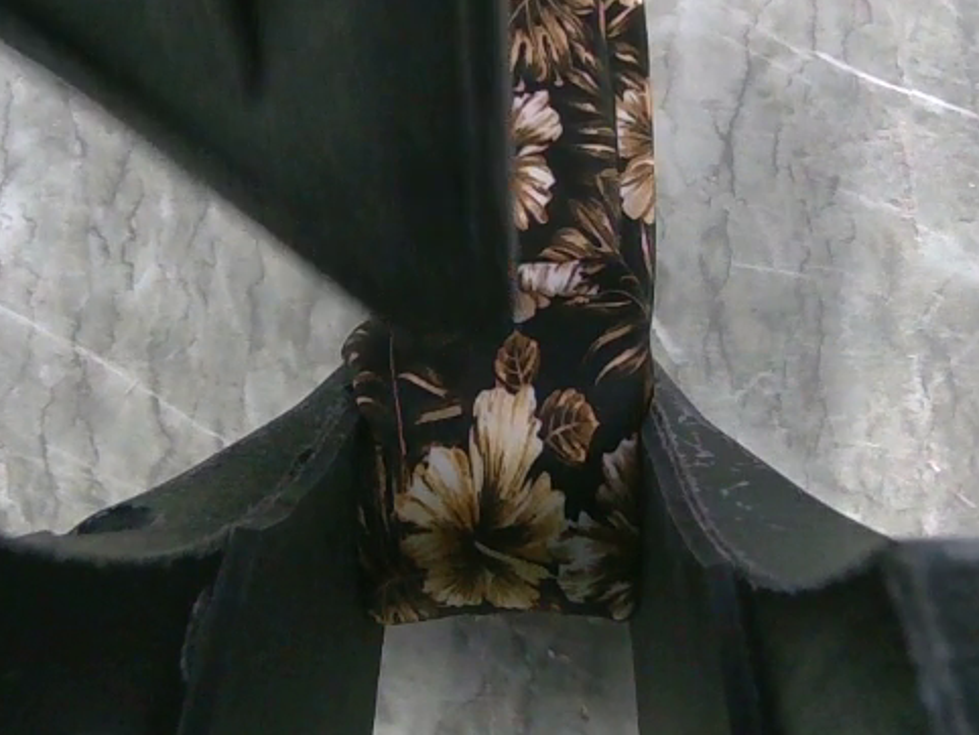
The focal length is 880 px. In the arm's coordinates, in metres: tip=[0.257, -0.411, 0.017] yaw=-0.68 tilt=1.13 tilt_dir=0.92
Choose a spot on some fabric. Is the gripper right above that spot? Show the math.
Fabric: pixel (504, 413)
Where the gripper would land: (518, 364)
Error right in the image ≈ 0.002 m
Error up in the image ≈ -0.011 m
Image right, in the arm's axes = (cos(yaw), sin(yaw)) = (cos(-0.68), sin(-0.68)) = (0.778, -0.629)
Image up, in the arm's axes = (-sin(yaw), cos(yaw)) = (0.629, 0.778)
Move = error right * image right + error up * image up = 0.002 * (0.778, -0.629) + (-0.011) * (0.629, 0.778) = (-0.005, -0.010) m
Target = tip + move = (0.257, -0.411) + (-0.005, -0.010) = (0.252, -0.421) m
Length of the move = sqrt((-0.005)^2 + (-0.010)^2) = 0.011 m
Lined up (within 0.02 m)? 0.011 < 0.02, so yes
